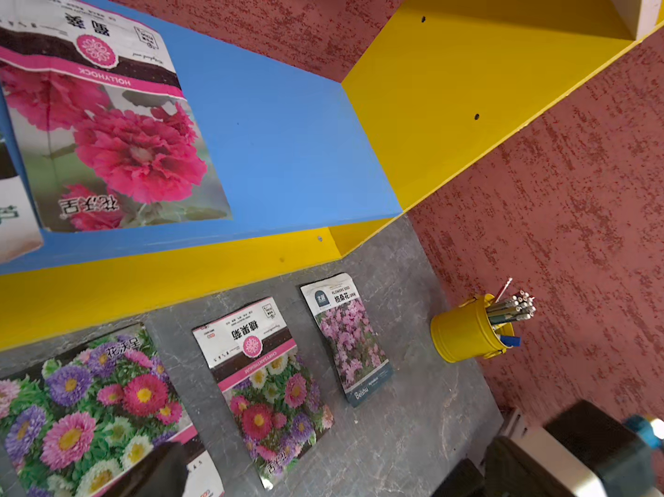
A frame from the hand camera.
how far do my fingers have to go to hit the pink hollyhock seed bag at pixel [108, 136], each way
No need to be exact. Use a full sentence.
In the end effector's own frame, reaching the pink hollyhock seed bag at pixel [108, 136] takes a move of 6 inches to the left, 3 inches up and 6 inches forward.
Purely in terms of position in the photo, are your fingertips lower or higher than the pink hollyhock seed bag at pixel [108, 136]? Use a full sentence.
In the photo, the fingertips appear lower than the pink hollyhock seed bag at pixel [108, 136].
